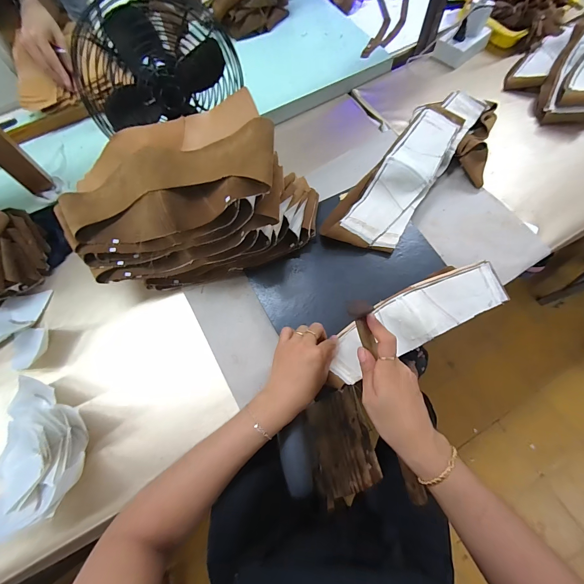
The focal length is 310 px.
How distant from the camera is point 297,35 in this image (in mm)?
737

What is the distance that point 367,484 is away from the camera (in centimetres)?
60.0

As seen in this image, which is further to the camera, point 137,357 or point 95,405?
point 137,357

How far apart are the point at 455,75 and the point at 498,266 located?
48.3 cm

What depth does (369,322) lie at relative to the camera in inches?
14.09

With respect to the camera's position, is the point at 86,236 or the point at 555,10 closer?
the point at 86,236

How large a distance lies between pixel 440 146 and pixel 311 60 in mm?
373

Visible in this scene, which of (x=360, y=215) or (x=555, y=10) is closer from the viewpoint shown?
(x=360, y=215)

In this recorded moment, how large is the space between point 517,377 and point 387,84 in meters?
1.09

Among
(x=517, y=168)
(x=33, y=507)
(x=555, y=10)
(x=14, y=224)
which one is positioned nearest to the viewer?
(x=33, y=507)

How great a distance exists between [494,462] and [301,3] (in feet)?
4.93

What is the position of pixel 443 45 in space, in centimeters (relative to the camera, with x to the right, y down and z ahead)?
(34.4, -56.3, 69.8)

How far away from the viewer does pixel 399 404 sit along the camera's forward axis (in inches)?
12.89

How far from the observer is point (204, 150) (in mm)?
407

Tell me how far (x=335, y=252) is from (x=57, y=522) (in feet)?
1.81

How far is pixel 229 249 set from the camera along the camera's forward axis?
46.5 cm

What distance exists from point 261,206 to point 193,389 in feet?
1.01

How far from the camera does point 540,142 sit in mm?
632

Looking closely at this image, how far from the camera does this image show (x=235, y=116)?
393 mm

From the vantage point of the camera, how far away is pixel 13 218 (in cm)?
49.9

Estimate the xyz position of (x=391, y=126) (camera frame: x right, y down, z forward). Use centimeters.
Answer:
(21.5, -35.5, 65.8)

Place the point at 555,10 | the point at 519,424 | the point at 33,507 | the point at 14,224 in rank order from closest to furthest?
the point at 33,507, the point at 14,224, the point at 555,10, the point at 519,424

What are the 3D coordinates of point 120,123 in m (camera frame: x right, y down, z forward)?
(-0.234, -0.230, 0.418)
